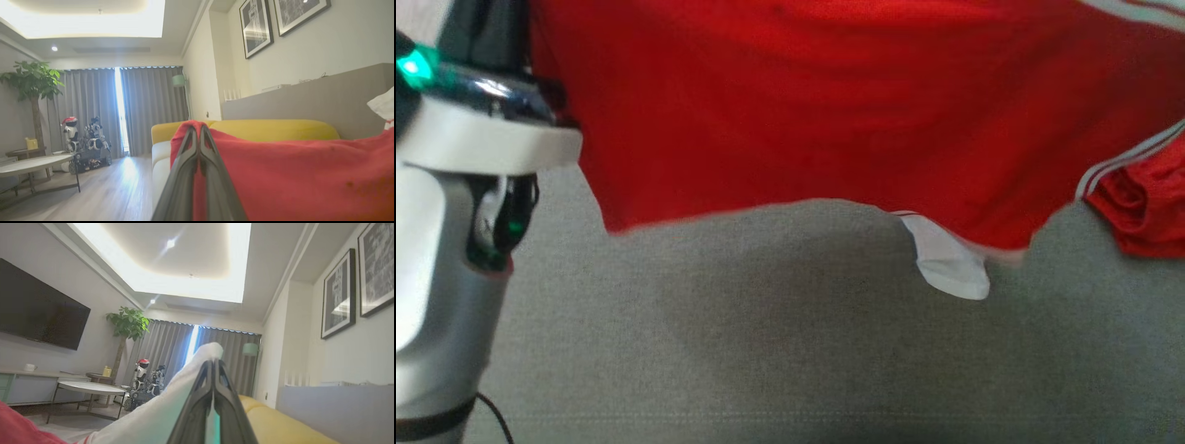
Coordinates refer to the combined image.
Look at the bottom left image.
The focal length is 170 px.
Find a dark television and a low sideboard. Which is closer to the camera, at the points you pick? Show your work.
Dark television: at (34, 307), depth ≈ 200.9 cm
Low sideboard: at (24, 386), depth ≈ 180.5 cm
Compare the depths: 180.5 < 200.9
Closer: low sideboard
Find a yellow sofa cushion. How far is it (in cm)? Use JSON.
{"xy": [294, 434], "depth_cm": 58.9}
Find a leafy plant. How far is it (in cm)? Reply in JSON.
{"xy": [128, 322], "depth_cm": 343.8}
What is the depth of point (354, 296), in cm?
118.2
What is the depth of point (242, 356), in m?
3.936
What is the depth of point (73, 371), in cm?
275.4
